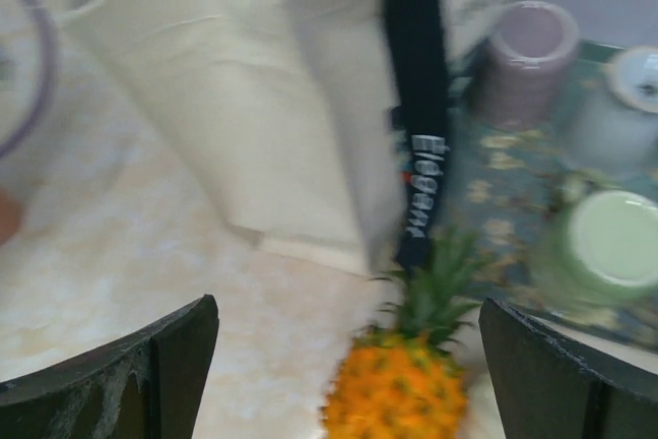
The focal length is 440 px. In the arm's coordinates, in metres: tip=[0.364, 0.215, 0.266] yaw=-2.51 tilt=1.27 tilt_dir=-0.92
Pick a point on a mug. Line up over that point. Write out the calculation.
Mug: pixel (603, 258)
Going straight down, the gripper lands at: (365, 369)
Offset right in the picture ≈ 0.168 m
Offset up in the picture ≈ 0.073 m
Picture right, in the arm's axes = (cos(yaw), sin(yaw)) = (cos(-2.51), sin(-2.51)) = (-0.807, -0.590)
Picture up, in the arm's axes = (-sin(yaw), cos(yaw)) = (0.590, -0.807)
Move = offset right × picture right + offset up × picture up = 0.168 × (-0.807, -0.590) + 0.073 × (0.590, -0.807) = (-0.093, -0.158) m
Goal = tip + move = (0.364, 0.215) + (-0.093, -0.158) = (0.271, 0.057) m
Distance to move = √((-0.093)² + (-0.158)²) = 0.183 m
Lined up already (within 0.02 m)? 0.183 ≥ 0.02, so no
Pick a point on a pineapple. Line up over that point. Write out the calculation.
Pineapple: pixel (394, 405)
Going straight down, the gripper lands at: (365, 369)
Offset right in the picture ≈ 0.018 m
Offset up in the picture ≈ -0.023 m
Picture right, in the arm's axes = (cos(yaw), sin(yaw)) = (cos(-2.51), sin(-2.51)) = (-0.807, -0.590)
Picture up, in the arm's axes = (-sin(yaw), cos(yaw)) = (0.590, -0.807)
Move = offset right × picture right + offset up × picture up = 0.018 × (-0.807, -0.590) + (-0.023) × (0.590, -0.807) = (-0.028, 0.008) m
Goal = tip + move = (0.364, 0.215) + (-0.028, 0.008) = (0.336, 0.223) m
Distance to move = √((-0.028)² + 0.008²) = 0.029 m
Lined up already (within 0.02 m)? 0.029 ≥ 0.02, so no
